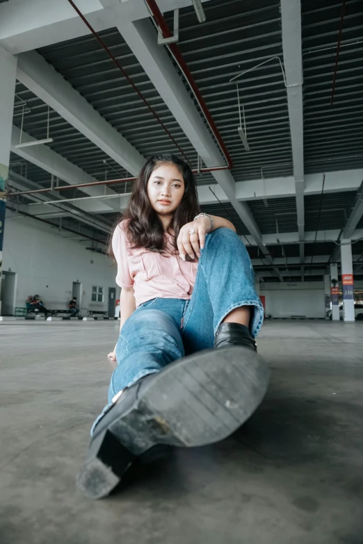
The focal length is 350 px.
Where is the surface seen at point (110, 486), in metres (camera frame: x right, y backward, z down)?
(-0.09, -0.43, 0.27)

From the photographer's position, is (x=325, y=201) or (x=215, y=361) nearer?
(x=215, y=361)

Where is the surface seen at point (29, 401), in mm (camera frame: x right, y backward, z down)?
(-402, -916, 344)

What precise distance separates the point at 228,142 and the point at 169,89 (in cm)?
227

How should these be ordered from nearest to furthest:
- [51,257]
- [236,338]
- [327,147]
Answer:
[236,338] < [327,147] < [51,257]

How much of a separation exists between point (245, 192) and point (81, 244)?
7.99 m

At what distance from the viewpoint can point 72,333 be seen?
3.99m

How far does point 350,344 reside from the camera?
2.83 metres

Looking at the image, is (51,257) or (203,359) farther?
(51,257)

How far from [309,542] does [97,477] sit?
25 cm

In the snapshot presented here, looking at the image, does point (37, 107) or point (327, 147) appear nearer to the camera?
point (37, 107)

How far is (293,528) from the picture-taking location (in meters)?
0.38

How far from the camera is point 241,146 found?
661 centimetres

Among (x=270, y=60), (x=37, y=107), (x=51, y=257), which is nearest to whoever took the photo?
(x=270, y=60)

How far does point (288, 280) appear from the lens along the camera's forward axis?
2358 centimetres

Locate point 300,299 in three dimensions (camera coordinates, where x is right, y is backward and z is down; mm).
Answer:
(7956, -23078, 1856)

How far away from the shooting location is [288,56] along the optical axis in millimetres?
3924

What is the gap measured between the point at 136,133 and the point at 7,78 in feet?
8.74

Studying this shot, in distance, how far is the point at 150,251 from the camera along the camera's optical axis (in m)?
1.05

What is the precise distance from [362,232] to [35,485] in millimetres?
13558

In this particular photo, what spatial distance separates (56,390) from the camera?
1.06 meters

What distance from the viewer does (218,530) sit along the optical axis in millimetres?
377

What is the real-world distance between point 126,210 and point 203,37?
3.83 meters
